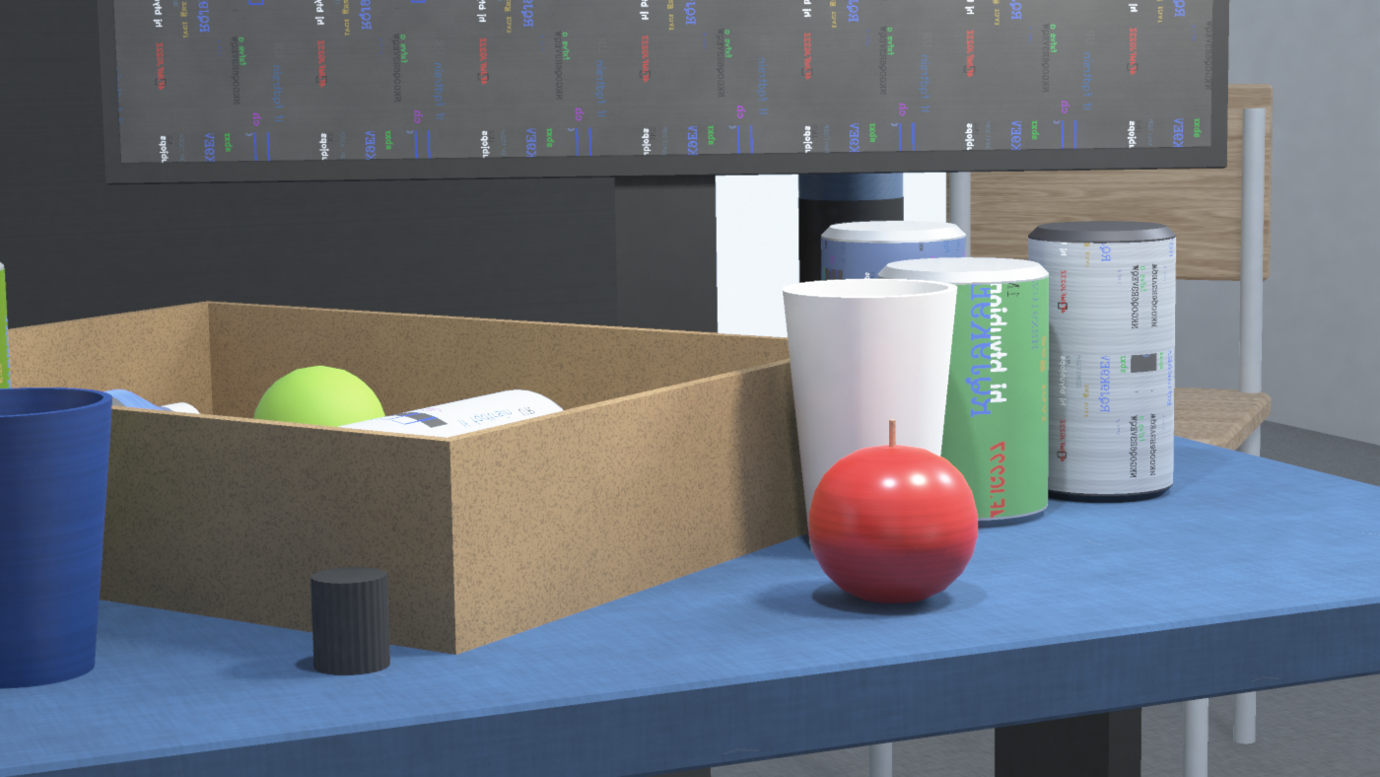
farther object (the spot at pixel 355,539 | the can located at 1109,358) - the can located at 1109,358
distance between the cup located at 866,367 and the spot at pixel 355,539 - 8.8 inches
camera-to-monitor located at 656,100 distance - 53.6 inches
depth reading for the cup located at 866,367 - 39.3 inches
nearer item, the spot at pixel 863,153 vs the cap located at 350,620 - the cap located at 350,620
